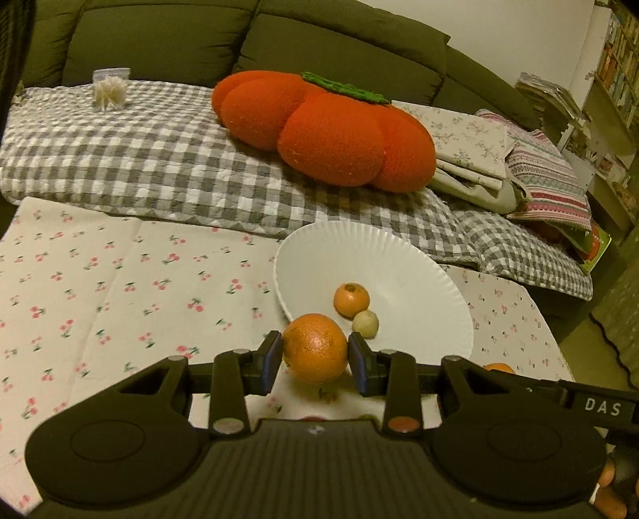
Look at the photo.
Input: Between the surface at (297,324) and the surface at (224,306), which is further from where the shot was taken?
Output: Probably the surface at (224,306).
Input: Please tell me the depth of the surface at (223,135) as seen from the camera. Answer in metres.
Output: Roughly 0.373 meters.
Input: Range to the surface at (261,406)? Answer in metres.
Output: Its depth is about 0.197 meters.
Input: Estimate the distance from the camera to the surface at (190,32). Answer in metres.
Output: Depth: 0.553 meters.
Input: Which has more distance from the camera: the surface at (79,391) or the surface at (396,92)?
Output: It would be the surface at (396,92).
